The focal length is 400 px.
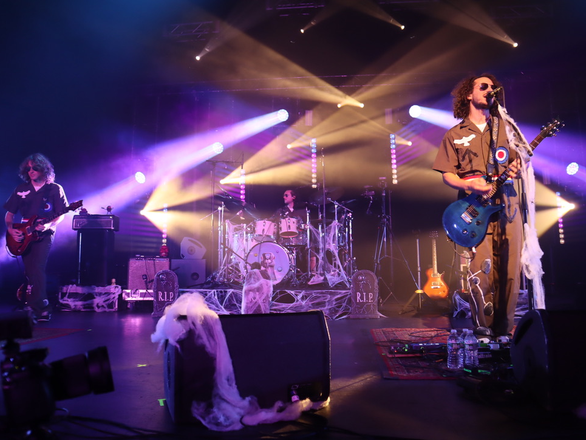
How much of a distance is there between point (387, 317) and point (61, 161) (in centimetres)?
856

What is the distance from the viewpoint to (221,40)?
333 inches

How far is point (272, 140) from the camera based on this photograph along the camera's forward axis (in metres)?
11.1

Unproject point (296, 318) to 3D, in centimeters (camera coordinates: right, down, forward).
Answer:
(2, 52, 213)

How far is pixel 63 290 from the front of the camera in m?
7.22

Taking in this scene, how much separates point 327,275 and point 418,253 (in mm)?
2357

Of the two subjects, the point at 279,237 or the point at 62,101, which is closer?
the point at 279,237

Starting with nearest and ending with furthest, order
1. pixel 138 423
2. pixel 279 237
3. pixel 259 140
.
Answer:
pixel 138 423, pixel 279 237, pixel 259 140

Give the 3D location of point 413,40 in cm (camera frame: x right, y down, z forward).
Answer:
(251, -374, 837)

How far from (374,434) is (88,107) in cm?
1030

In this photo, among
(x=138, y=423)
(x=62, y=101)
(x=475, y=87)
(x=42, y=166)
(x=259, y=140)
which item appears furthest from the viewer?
(x=259, y=140)

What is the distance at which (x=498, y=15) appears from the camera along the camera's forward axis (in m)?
7.62

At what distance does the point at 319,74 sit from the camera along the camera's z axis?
9.66 meters

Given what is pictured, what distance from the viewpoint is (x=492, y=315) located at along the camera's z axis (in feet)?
10.8

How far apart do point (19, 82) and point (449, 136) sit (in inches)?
353

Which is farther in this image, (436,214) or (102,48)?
(436,214)

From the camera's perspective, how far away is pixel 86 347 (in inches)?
148

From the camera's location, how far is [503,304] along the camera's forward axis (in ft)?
10.4

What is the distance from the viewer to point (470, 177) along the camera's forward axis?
10.9ft

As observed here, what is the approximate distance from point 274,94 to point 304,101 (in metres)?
0.83

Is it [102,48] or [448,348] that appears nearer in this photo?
[448,348]

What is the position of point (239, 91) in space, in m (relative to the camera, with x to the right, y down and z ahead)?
(-1.42, -3.41, 10.72)

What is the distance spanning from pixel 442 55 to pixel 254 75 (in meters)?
4.30
